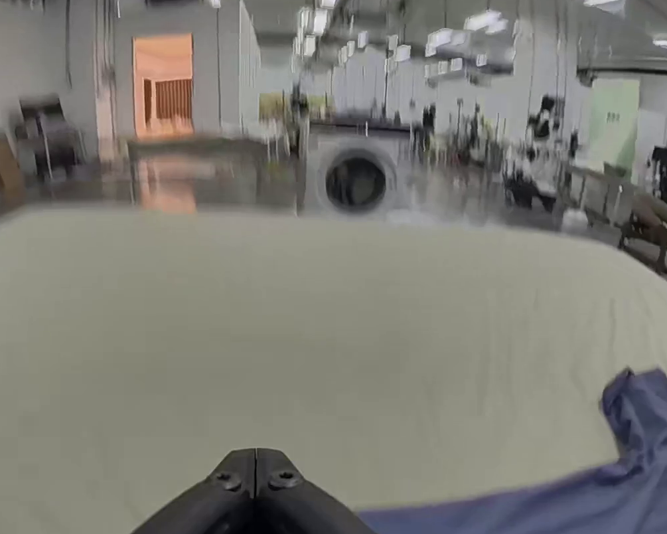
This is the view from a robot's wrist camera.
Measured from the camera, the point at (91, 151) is 5.39 meters away.
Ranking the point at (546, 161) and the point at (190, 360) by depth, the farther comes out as the point at (546, 161).
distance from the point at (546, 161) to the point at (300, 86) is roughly 5.04 meters
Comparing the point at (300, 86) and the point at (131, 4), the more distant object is the point at (300, 86).
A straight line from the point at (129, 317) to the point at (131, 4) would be 7.54 meters long.
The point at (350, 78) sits 7.53 meters from the camera.
